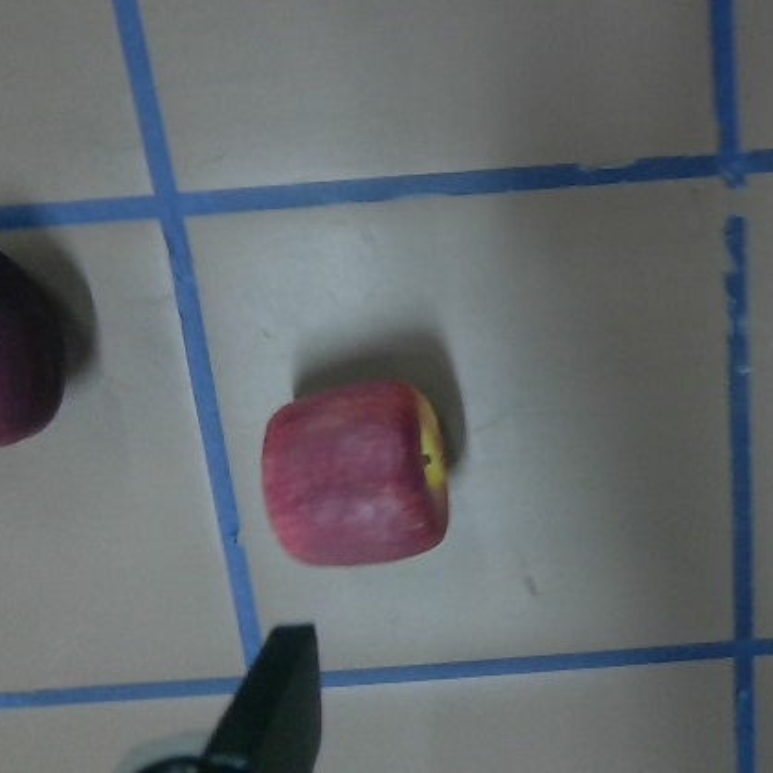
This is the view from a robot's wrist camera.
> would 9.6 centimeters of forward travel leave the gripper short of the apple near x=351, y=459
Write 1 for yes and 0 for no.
1
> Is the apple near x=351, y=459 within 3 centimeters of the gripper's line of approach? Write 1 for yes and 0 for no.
0
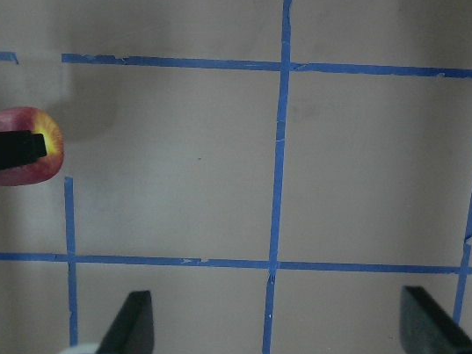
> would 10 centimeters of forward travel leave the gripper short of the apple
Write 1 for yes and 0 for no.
1
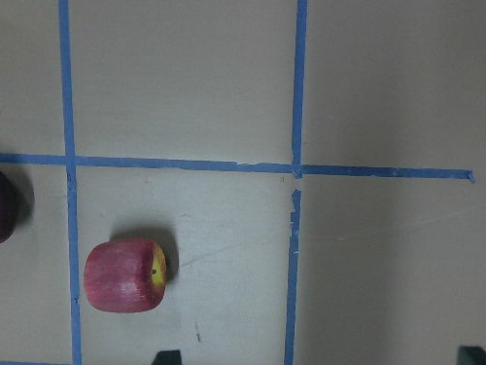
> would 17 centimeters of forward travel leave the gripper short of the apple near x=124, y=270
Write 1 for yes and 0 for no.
1
